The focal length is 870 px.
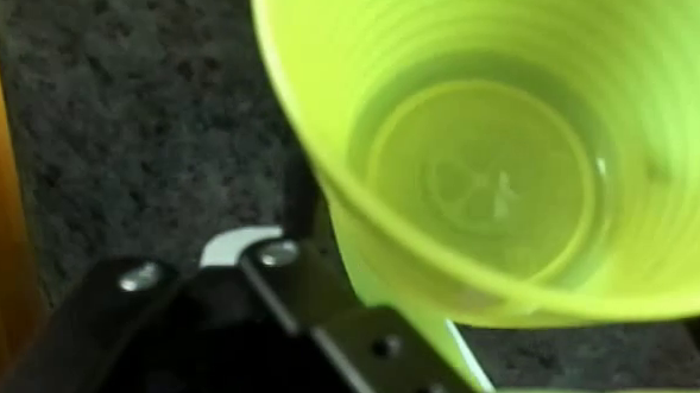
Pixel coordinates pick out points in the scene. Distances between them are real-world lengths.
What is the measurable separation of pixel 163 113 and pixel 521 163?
0.103 m

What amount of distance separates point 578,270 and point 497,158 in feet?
0.079

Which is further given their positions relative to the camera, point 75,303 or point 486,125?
point 486,125

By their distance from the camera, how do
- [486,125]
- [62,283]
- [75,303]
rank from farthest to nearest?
1. [62,283]
2. [486,125]
3. [75,303]

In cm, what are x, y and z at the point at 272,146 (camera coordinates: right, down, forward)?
(-2.0, -1.3, 22.7)

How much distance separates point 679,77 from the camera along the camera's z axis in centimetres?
13.2

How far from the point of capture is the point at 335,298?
113mm

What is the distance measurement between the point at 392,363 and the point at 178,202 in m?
0.155

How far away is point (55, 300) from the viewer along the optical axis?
0.267 m

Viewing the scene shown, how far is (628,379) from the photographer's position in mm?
263

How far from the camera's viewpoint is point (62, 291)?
0.866ft

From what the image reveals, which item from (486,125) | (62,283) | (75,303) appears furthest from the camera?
(62,283)

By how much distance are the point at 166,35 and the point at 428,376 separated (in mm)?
142

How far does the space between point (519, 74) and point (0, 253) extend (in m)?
1.476

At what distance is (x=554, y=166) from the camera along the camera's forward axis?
159 mm

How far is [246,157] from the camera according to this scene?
0.230m

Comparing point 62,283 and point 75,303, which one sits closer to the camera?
point 75,303

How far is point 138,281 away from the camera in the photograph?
0.374ft

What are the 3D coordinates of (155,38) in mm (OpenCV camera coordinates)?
(-48, -39, 212)

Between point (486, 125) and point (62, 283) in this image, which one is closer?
point (486, 125)

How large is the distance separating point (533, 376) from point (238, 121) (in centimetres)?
11.8

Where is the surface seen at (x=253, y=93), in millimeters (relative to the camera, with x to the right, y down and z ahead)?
(-25, -26, 219)

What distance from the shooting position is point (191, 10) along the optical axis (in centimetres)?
20.7
